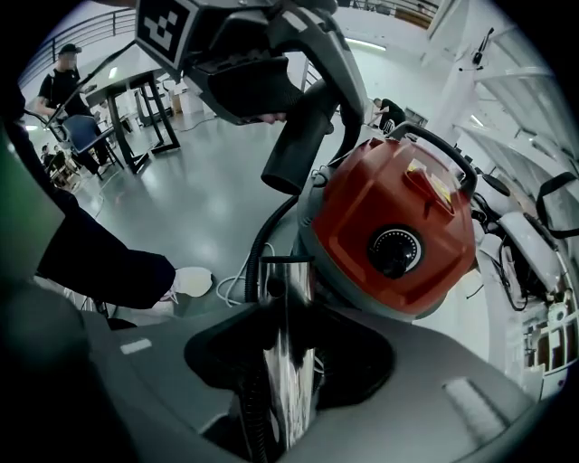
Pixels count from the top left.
Looking at this photo, would you say the red vacuum cleaner at [398, 227] is nearer to the camera than point [213, 211]? Write 1 for yes and 0 for no.
Answer: 1
Is point [207, 198] further back in the scene than point [327, 244]? Write 1 for yes and 0 for no.
Answer: 1
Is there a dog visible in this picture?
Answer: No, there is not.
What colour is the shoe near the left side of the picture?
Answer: The shoe is white.
depth from camera for point [271, 216]
Report lengths in cm. Leave out the unit.
Answer: 57.0
Please tell me the depth of point [180, 230] as seen from the camera. Report lengths in cm. Leave out the unit.
Answer: 52.3
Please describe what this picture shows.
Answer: A wide-angle view from a gripper shows a canister vacuum cleaner with a dial, a shiny metal tube and a black hose in a bright indoor workspace, with a person near a table in the background.
